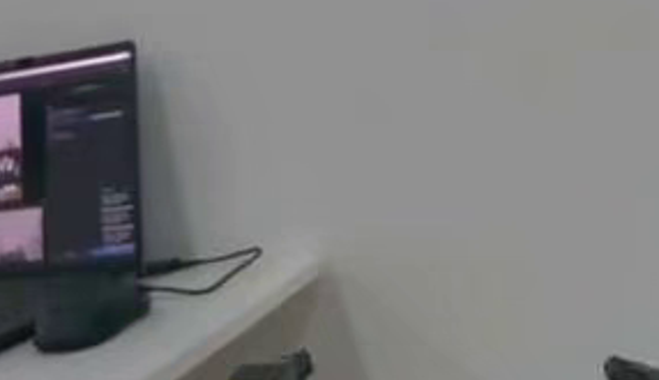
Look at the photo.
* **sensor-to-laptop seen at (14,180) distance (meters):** 0.898
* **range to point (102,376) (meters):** 0.542
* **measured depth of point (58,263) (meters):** 0.866
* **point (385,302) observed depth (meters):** 0.799
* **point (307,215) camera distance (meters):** 0.822
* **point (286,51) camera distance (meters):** 0.810
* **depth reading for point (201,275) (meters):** 0.807
